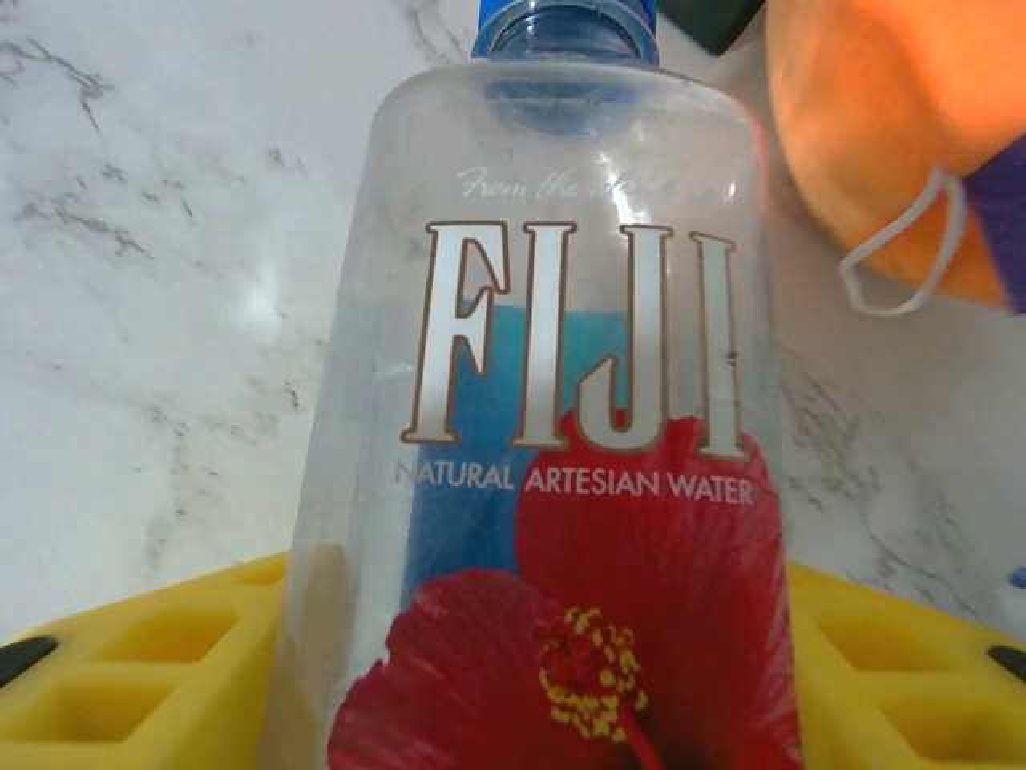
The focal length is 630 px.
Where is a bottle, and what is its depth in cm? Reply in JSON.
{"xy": [536, 570], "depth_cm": 5.8}
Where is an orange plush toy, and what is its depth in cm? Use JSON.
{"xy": [900, 95], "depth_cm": 11.0}
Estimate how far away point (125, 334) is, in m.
0.113
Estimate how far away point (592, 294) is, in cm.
6.5
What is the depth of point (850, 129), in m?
0.120
